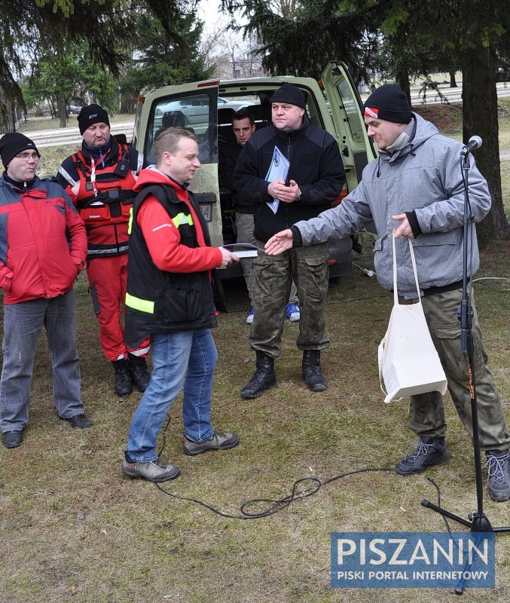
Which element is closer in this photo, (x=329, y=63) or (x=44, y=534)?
(x=44, y=534)

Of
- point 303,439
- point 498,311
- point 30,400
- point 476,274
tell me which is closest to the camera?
point 303,439

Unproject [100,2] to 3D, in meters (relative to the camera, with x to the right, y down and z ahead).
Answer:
(-1.12, -2.16, 5.12)

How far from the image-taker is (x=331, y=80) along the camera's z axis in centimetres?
714

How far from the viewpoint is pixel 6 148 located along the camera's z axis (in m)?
4.29

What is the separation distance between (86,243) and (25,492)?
5.27 ft

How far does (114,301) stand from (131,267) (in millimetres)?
1413

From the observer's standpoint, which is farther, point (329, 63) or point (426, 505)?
point (329, 63)

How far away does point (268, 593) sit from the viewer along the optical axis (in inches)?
115

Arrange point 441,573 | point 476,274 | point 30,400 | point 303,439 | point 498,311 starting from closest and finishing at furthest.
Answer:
1. point 441,573
2. point 303,439
3. point 30,400
4. point 498,311
5. point 476,274

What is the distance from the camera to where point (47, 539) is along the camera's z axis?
3.42 metres

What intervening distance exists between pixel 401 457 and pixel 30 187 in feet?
9.00

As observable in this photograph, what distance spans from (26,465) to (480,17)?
4594mm

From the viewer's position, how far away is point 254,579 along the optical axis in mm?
3018

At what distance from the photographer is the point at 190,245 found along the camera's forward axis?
376 centimetres

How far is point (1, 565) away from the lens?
324cm

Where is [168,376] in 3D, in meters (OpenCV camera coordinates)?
(-0.46, 0.40, 3.76)

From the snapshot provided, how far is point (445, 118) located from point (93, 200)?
75.3 ft

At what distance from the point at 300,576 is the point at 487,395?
1.25m

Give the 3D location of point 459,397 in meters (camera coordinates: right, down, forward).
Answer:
(1.01, 0.48, 3.50)

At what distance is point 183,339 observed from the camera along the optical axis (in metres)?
3.76

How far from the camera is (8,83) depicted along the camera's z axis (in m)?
7.25
